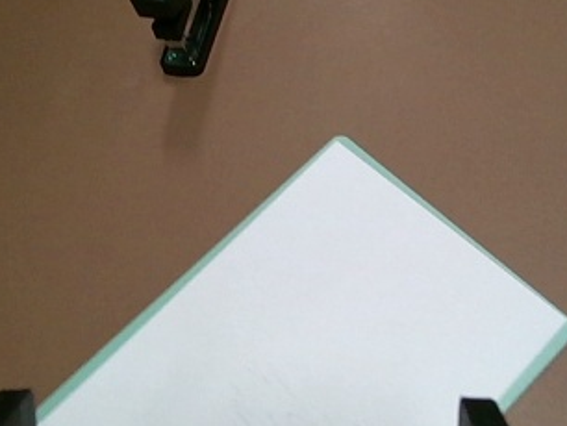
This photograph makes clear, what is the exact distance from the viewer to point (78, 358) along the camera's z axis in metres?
0.526

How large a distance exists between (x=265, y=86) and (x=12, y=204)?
0.232 metres

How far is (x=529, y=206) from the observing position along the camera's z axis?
499mm

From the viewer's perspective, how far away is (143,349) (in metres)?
0.515

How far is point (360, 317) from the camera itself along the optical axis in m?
0.490

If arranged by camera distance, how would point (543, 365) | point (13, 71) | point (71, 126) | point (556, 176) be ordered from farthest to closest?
point (13, 71) → point (71, 126) → point (556, 176) → point (543, 365)

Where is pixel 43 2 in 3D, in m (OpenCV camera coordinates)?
(-0.237, -0.208, 0.696)

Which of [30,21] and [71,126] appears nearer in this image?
[71,126]

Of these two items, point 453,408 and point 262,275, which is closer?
point 453,408

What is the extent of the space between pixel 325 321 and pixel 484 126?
18.9 centimetres

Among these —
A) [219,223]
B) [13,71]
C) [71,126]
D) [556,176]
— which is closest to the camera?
[556,176]

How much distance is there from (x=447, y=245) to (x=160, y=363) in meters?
0.215

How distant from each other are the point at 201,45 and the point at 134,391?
289 mm

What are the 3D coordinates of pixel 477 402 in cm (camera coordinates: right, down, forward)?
(3.8, 3.7, 14.3)

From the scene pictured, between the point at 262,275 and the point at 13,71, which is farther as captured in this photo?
the point at 13,71

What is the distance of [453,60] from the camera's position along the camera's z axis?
0.564 m

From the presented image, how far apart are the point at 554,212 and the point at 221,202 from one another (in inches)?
9.59

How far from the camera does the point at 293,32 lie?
61.2 centimetres

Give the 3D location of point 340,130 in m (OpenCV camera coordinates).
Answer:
(0.044, -0.065, 0.559)

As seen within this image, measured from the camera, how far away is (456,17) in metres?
0.581

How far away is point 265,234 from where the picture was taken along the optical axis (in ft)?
1.750

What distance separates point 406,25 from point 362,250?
0.674ft

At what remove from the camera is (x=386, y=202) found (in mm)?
523
